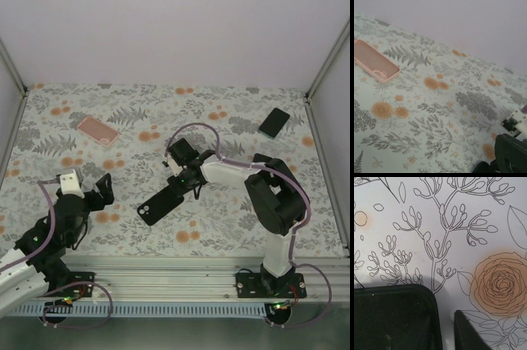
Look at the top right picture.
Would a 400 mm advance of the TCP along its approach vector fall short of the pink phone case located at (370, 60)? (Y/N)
N
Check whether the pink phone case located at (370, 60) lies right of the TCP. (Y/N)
N
